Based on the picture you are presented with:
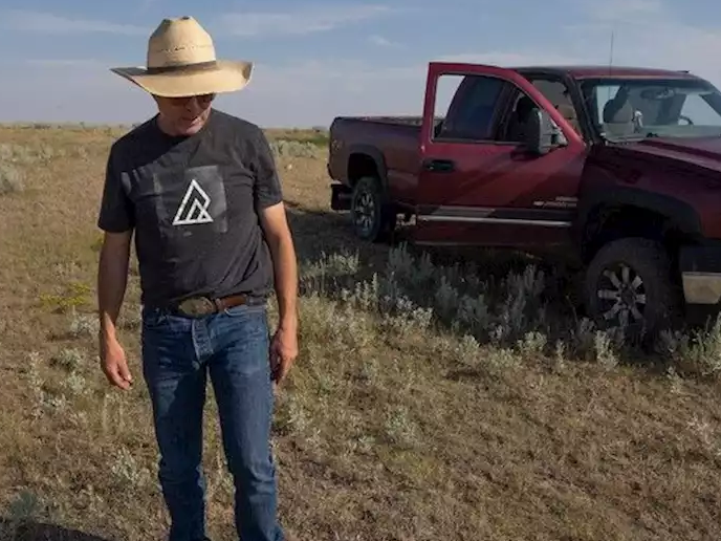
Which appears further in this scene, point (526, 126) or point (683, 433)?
point (526, 126)

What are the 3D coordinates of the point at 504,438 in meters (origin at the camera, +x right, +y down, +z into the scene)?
(0.77, 0.90, 4.76)

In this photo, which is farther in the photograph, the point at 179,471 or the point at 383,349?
the point at 383,349

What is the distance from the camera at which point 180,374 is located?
3093mm

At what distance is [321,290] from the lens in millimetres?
7398

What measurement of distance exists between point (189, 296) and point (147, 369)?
1.18 ft

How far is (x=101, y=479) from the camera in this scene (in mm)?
4169

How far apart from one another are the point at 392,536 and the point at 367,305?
3345 millimetres

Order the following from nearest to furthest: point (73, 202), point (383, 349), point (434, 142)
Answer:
point (383, 349)
point (434, 142)
point (73, 202)

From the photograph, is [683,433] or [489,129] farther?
[489,129]

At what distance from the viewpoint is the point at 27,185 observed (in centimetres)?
1428

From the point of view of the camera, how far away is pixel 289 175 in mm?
16580

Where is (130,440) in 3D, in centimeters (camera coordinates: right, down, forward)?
(-123, 91, 457)

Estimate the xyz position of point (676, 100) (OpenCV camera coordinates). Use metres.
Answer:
(2.52, -1.37, 6.99)

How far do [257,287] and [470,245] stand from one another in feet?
13.7

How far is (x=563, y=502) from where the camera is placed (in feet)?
13.6

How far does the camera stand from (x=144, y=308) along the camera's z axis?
10.2 ft

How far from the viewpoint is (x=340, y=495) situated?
411cm

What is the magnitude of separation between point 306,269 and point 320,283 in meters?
0.37

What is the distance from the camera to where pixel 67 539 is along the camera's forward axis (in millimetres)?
3684

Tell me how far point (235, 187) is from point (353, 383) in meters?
2.69

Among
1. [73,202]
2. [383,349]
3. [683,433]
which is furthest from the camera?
[73,202]

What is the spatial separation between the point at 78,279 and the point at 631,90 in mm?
5121
